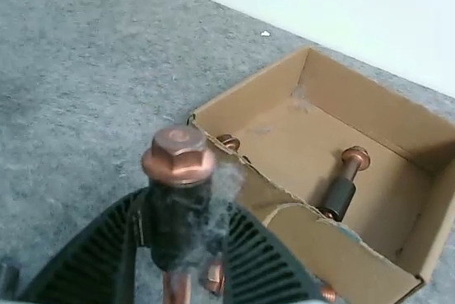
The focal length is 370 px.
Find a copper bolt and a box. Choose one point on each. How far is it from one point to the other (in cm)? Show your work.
Copper bolt: pixel (178, 160), depth ≈ 9.3 cm
Box: pixel (305, 108), depth ≈ 34.4 cm
Gap across the image ≈ 10.6 cm
Depth gap = 34.4 - 9.3 = 25.1 cm
Total distance = sqrt(gap across the image^2 + depth gap^2) = sqrt(10.6^2 + 25.1^2) = 27.2 cm
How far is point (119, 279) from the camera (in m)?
0.088
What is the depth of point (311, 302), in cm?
7.8
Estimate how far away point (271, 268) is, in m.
0.090
